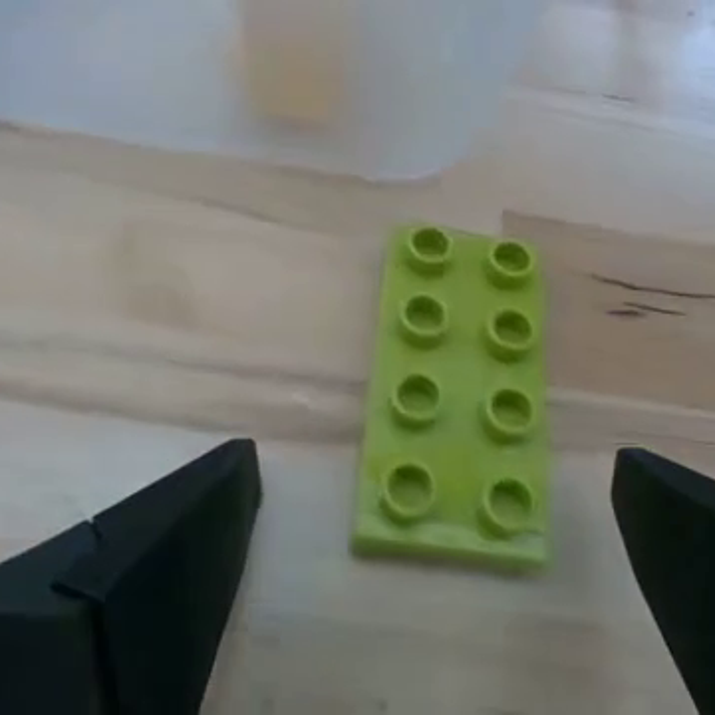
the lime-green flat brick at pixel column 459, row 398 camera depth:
4.6in
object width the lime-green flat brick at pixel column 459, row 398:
1.2in
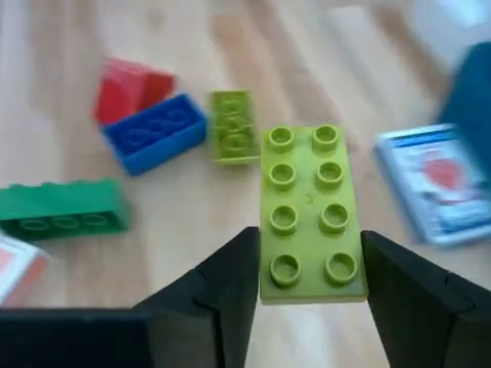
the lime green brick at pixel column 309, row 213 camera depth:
4.4in
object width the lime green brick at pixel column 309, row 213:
1.3in
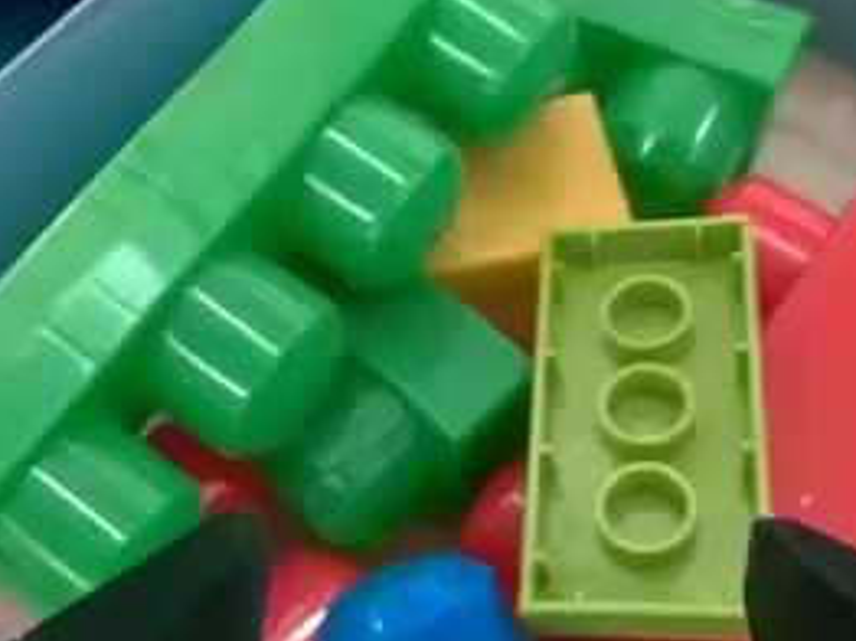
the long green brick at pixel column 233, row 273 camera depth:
5.9in
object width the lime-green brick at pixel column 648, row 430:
1.3in
